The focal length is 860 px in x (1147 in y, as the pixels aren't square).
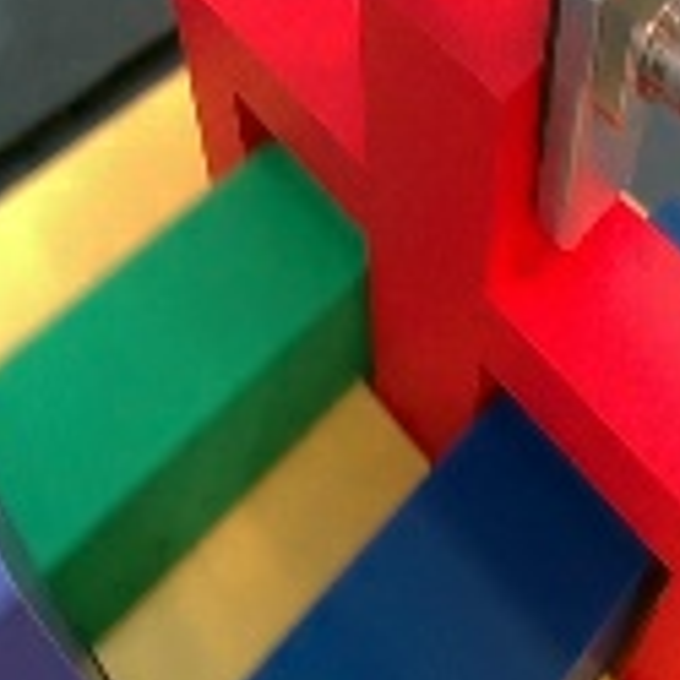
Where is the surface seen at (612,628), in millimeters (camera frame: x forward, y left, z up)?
(146, -48, -38)

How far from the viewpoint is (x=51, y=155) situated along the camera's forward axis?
322mm

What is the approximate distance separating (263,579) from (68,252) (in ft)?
0.290

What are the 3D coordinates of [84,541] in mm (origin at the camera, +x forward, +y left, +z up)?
(160, 45, -27)

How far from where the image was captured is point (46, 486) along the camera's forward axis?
16.3cm

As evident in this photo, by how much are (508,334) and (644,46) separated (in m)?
0.049

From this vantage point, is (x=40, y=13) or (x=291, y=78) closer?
(x=291, y=78)

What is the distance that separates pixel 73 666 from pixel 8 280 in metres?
0.124

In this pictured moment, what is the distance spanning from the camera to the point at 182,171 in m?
0.236

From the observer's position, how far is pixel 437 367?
0.169 meters

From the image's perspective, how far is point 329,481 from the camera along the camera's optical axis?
18.9 cm

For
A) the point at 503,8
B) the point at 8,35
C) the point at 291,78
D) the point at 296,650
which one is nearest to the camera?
the point at 503,8

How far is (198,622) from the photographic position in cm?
17.7

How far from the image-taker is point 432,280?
0.155 meters

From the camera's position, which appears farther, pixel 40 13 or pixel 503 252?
pixel 40 13

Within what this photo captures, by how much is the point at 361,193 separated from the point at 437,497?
45 millimetres

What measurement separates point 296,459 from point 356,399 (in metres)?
0.017

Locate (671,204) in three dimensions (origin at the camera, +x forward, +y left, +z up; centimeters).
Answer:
(18.1, -7.4, 2.3)

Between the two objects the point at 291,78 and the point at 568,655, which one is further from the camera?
the point at 291,78

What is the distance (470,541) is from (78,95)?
0.798ft

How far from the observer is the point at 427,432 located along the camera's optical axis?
0.188 meters

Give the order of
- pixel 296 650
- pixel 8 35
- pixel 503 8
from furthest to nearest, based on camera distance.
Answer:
1. pixel 8 35
2. pixel 296 650
3. pixel 503 8

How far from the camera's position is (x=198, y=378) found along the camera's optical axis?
0.171m
